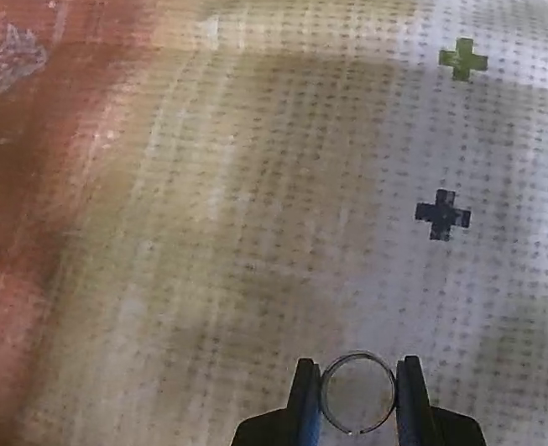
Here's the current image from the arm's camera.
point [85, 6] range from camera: 20.5cm
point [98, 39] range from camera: 19.8cm
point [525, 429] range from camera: 12.0cm
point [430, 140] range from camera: 15.5cm
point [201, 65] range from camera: 18.3cm
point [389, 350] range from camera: 13.7cm
